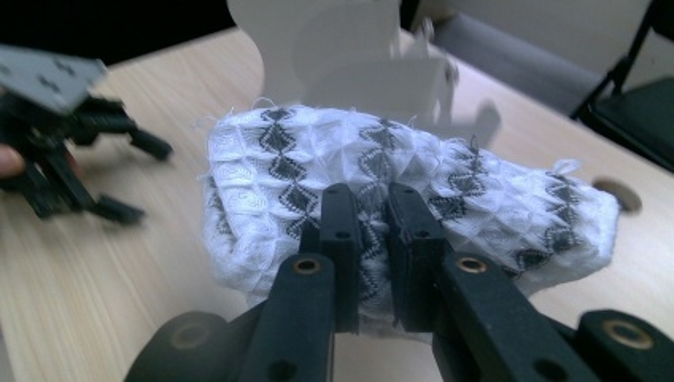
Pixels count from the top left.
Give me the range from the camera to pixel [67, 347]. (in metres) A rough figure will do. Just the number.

0.25

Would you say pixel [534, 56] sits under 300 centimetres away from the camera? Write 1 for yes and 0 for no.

1

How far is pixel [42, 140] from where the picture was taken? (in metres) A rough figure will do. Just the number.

0.27

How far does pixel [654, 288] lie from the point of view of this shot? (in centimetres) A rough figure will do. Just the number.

30

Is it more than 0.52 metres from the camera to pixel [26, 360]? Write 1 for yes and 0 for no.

0

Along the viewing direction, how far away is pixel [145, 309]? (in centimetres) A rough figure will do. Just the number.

26

